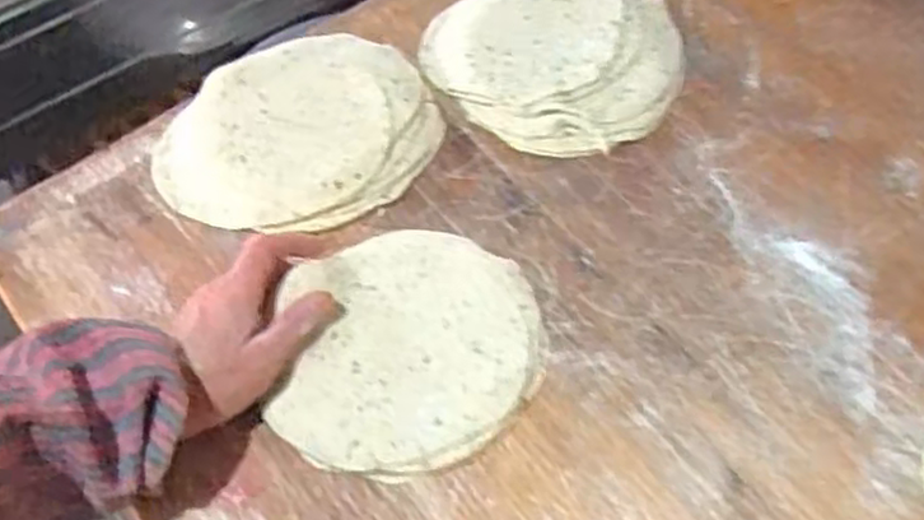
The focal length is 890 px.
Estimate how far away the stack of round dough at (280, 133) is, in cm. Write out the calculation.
Edge pixels: (159, 194), (429, 86)
Physical size ≈ 20.9 cm
Size in the image = sqrt((429 - 159)^2 + (194 - 86)^2) = 291 px
Distance = focal length * physical size / size in the image = 890 * 20.9 / 291 = 63.9 cm
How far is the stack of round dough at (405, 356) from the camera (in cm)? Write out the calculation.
Edge pixels: (277, 309), (539, 309)
Physical size ≈ 16.0 cm
Size in the image = 539 - 277 = 262 px
Distance = focal length * physical size / size in the image = 890 * 16.0 / 262 = 54.4 cm
